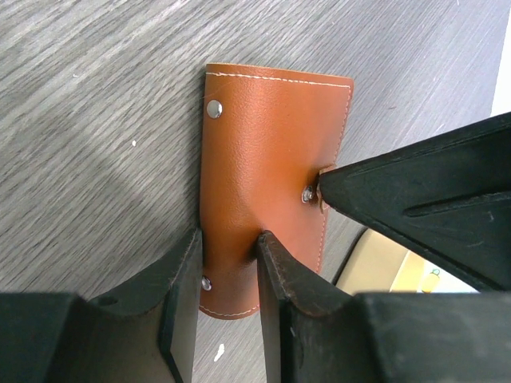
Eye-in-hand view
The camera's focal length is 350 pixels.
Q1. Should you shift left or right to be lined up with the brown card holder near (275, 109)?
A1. Hmm, right.

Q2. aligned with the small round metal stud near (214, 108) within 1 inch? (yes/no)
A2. No.

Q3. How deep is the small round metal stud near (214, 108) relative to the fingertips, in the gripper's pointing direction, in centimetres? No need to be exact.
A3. The small round metal stud near (214, 108) is 2 centimetres ahead.

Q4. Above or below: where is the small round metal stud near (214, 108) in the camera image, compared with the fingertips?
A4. The small round metal stud near (214, 108) appears above the fingertips in the camera image.

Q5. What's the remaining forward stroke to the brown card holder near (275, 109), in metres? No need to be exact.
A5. About 0.02 metres, forward only.

